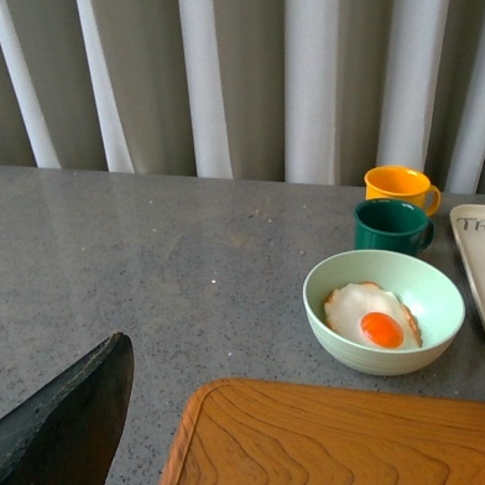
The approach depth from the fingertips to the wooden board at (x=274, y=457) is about 13 cm.
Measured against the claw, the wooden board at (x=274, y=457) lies left.
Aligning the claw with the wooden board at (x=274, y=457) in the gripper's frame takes 1 cm left and 21 cm down.
